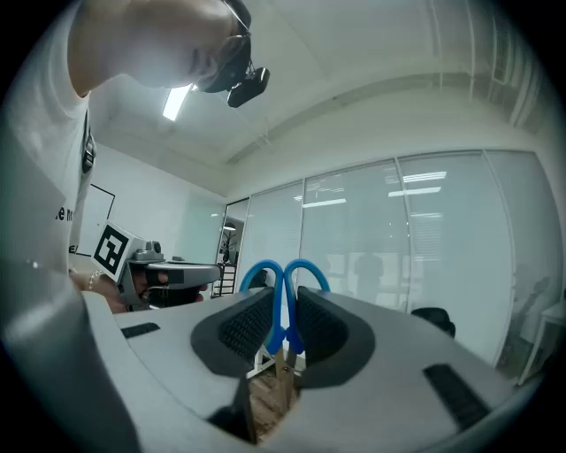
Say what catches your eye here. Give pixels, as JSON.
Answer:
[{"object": "scissors", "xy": [283, 295]}]

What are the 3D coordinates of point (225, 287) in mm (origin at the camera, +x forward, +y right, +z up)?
(2542, -1249, -1320)

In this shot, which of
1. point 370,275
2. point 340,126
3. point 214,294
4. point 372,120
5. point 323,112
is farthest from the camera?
point 214,294

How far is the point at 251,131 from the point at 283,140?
1.835ft

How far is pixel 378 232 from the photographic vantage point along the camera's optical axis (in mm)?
1010

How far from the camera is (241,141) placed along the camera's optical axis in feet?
6.967

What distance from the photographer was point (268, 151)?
2269 mm

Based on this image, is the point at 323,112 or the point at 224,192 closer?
the point at 323,112

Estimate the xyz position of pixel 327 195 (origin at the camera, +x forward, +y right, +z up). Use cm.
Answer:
(139.5, 46.8, 31.9)

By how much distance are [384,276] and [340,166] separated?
1.164 meters

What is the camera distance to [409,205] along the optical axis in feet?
2.901

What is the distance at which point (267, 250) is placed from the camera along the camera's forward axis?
1.707 meters

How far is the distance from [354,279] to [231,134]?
2.891 metres

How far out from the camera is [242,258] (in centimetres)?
196.2

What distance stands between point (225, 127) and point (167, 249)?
2358 millimetres

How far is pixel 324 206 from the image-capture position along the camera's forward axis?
139.0 cm

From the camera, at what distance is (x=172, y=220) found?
6.390 feet

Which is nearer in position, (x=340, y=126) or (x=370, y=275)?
(x=370, y=275)
